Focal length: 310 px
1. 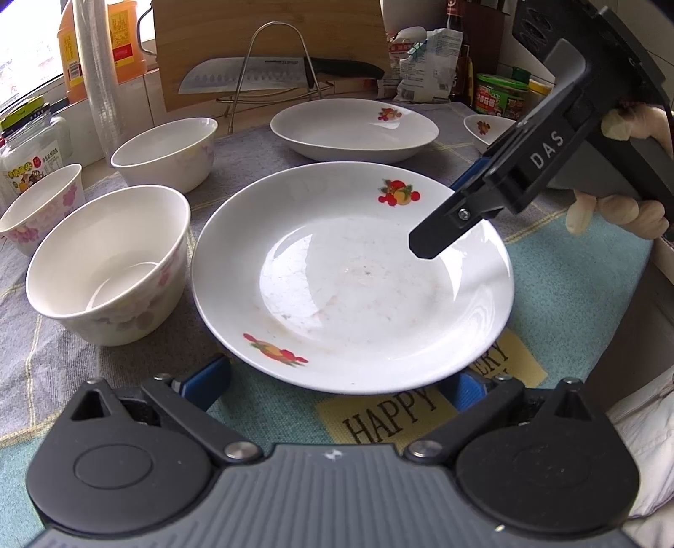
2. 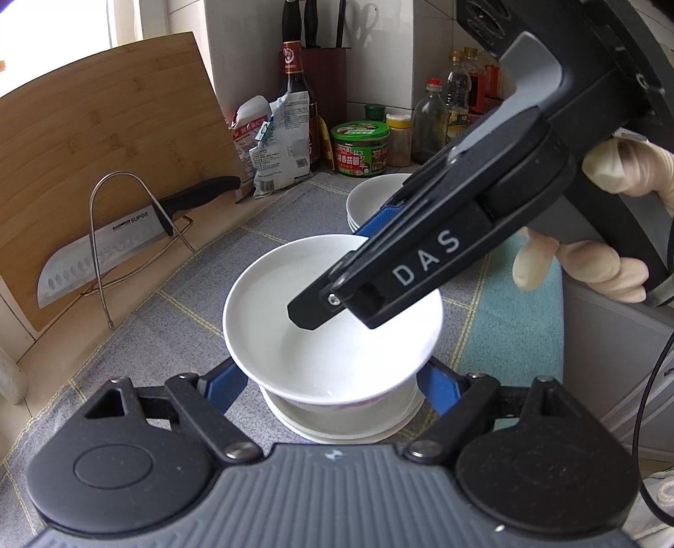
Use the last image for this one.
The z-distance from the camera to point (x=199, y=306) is 31.5 centimeters.
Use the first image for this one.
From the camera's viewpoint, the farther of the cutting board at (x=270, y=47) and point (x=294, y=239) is the cutting board at (x=270, y=47).
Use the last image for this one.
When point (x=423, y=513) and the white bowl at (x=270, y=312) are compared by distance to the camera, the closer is point (x=423, y=513).
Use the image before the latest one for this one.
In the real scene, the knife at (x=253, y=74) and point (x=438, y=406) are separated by 42.3 centimeters, point to point.
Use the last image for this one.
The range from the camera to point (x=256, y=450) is 5.7 centimeters.
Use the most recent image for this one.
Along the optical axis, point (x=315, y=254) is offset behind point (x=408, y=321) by 2.9 centimeters.
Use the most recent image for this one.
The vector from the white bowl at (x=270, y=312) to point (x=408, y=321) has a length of 7.9 centimeters.
